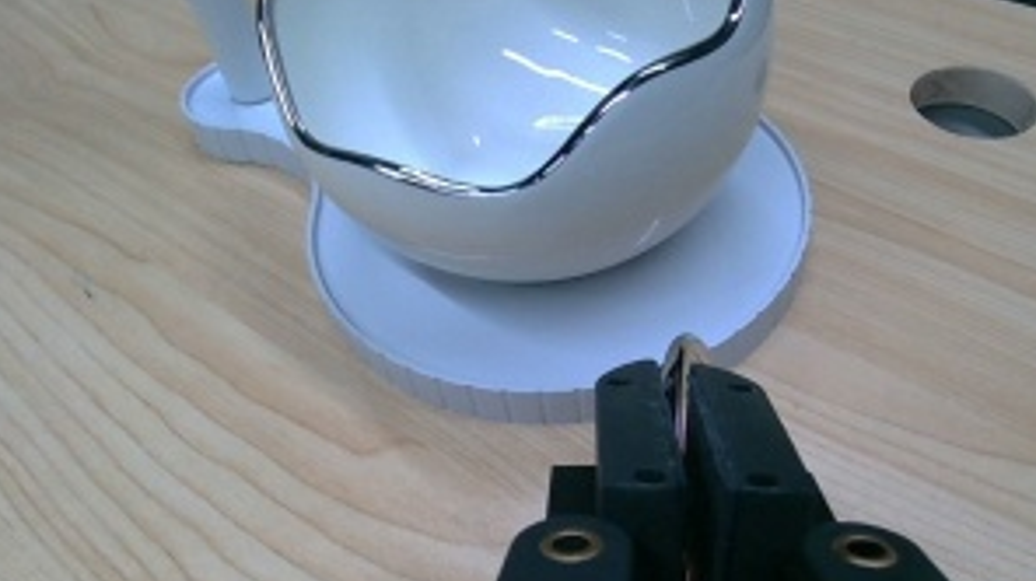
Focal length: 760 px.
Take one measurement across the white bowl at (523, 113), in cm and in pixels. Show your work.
True size ≈ 11.7 cm
Edges: (292, 133), (750, 133)
Size in pixels = 750 - 292 = 458 px
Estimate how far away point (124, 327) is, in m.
0.251
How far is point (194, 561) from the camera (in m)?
0.200
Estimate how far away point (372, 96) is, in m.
0.238
